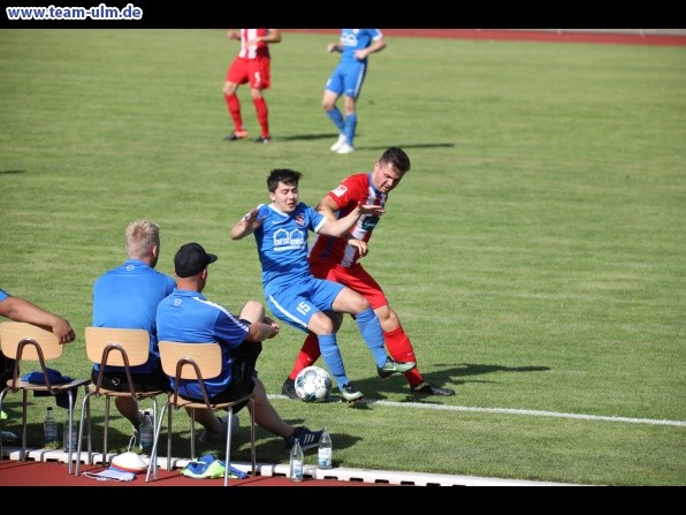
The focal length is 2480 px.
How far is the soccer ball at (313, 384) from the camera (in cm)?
2087.5
